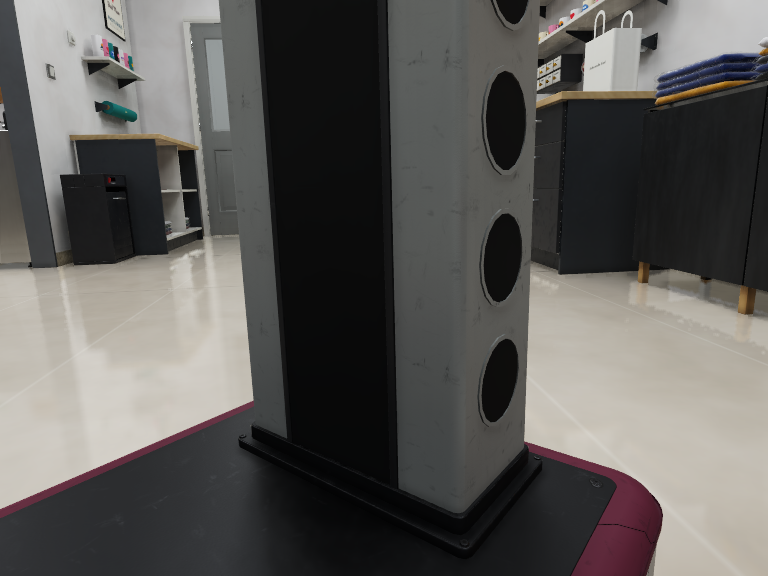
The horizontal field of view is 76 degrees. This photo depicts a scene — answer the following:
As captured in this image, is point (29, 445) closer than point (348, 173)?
No

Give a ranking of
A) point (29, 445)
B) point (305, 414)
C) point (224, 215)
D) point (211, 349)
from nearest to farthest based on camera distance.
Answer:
1. point (305, 414)
2. point (29, 445)
3. point (211, 349)
4. point (224, 215)

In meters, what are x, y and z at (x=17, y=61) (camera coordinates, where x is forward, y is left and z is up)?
(2.874, 2.158, 1.334)

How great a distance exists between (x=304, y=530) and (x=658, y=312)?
171.5 centimetres

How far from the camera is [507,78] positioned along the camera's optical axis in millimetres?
281

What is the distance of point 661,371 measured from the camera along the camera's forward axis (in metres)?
1.180

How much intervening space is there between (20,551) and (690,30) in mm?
2969

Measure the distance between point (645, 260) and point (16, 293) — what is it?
2.895m

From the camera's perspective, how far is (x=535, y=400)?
1042mm

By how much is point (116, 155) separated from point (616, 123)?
3.207 metres

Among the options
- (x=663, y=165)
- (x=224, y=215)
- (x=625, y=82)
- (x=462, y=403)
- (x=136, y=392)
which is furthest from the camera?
(x=224, y=215)

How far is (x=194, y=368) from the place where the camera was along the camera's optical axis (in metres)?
1.284

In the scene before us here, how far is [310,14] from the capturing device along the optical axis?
0.976ft

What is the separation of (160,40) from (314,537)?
537.1 cm

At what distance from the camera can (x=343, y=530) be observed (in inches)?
12.32

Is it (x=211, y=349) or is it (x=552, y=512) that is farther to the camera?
(x=211, y=349)

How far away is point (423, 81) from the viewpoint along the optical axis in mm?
258

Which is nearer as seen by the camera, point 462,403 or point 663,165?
point 462,403

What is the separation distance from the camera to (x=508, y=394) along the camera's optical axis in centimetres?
33.3

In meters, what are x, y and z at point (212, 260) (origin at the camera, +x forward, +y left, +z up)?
(3.252, 1.143, 0.183)

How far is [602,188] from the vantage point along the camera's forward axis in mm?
2367

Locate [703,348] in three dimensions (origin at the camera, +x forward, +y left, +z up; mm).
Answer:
(1331, -871, -165)

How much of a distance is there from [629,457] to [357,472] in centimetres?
66.1
